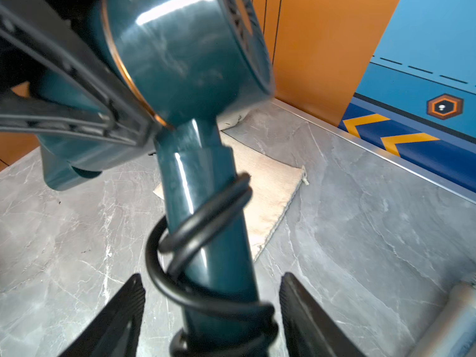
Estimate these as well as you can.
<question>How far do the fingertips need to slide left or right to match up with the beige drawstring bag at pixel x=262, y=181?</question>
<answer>10 cm to the right</answer>
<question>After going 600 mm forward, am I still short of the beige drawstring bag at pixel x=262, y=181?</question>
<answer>No</answer>
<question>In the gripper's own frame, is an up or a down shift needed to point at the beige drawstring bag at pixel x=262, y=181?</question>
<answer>Down</answer>
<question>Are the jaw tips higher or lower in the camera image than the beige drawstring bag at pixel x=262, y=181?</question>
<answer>Lower</answer>
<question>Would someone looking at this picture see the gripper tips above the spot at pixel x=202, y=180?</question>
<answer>No</answer>
